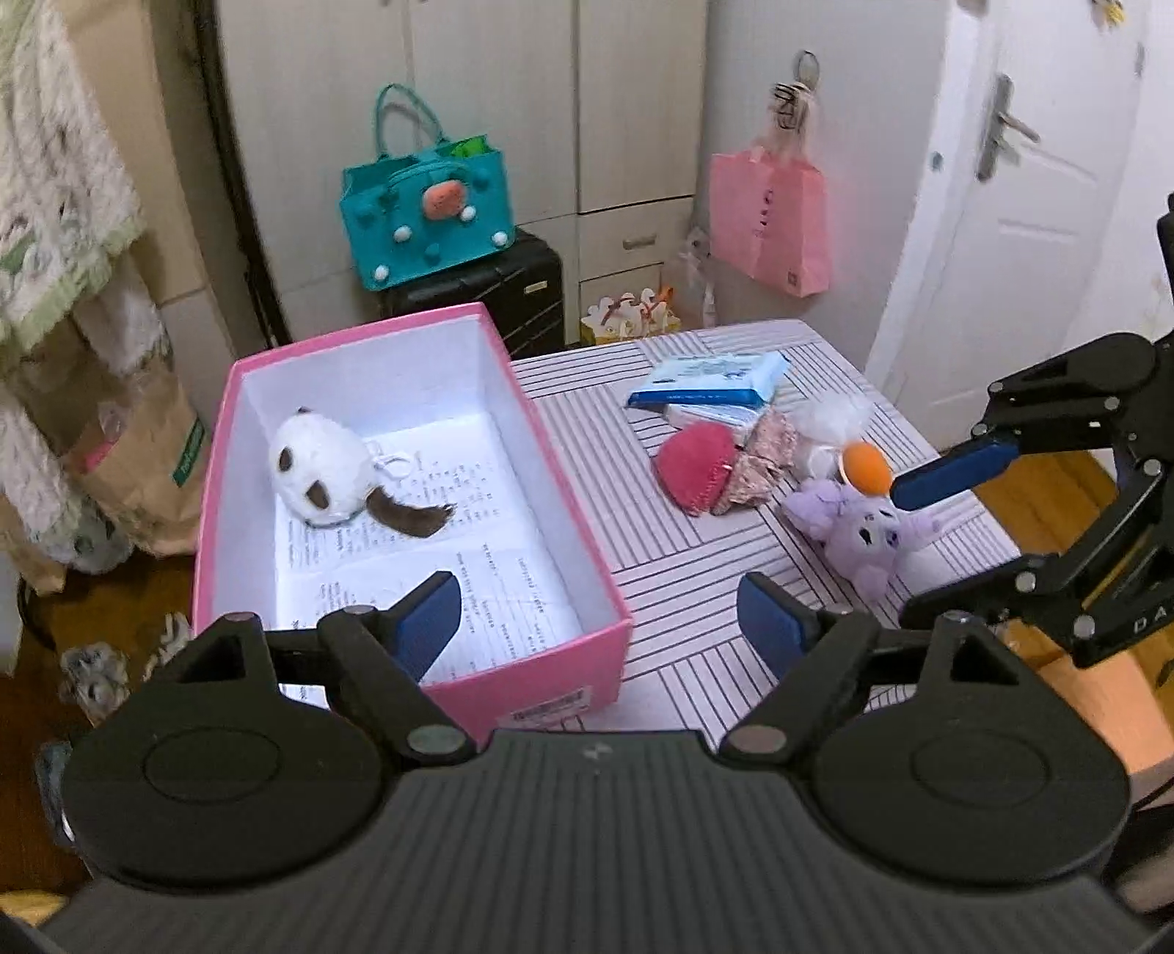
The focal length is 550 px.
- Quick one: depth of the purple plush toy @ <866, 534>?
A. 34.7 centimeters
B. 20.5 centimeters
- A.
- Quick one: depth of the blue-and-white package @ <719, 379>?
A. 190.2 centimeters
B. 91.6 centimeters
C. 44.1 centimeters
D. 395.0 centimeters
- C.
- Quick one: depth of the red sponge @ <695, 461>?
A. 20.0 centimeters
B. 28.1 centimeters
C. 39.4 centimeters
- C.
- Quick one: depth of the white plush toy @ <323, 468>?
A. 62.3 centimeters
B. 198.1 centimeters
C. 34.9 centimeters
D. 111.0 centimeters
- C.
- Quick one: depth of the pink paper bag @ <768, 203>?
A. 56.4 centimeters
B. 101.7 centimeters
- B.
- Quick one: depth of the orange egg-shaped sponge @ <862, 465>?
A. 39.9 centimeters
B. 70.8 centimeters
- A.
